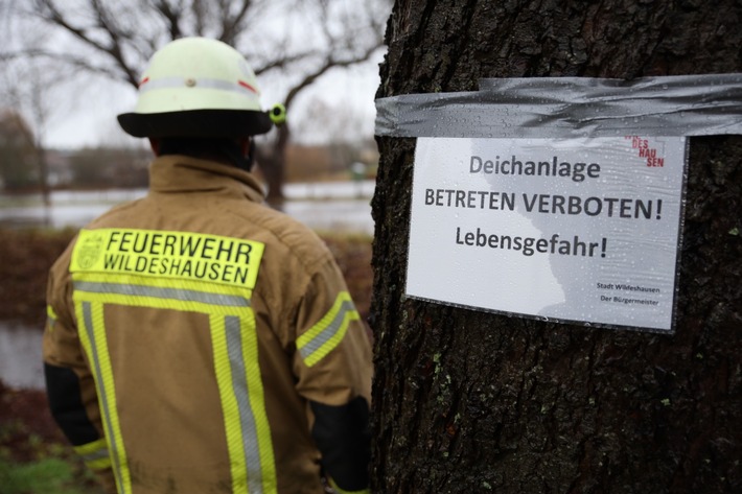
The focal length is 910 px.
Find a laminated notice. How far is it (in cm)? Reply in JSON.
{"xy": [549, 228], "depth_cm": 101.0}
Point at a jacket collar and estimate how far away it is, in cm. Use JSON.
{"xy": [202, 178], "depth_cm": 147.6}
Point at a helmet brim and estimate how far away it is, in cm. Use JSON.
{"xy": [196, 123], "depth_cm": 149.0}
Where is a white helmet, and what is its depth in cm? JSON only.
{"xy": [198, 94], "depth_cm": 154.0}
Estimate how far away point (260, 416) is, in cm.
139.4
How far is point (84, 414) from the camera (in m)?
1.572
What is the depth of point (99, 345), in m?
1.444
